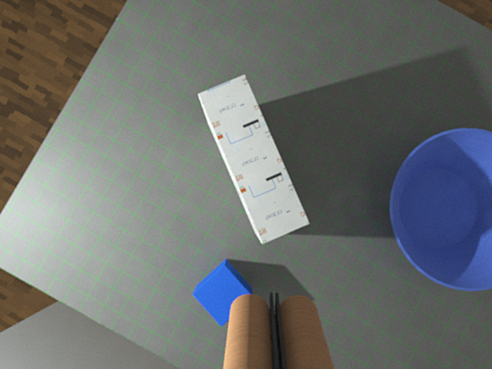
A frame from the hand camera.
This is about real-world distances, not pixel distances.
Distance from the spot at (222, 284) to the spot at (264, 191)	155mm
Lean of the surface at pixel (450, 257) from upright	28 deg
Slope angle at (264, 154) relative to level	0 deg
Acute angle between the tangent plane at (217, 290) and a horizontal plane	0 deg
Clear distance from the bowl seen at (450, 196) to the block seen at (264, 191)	112mm
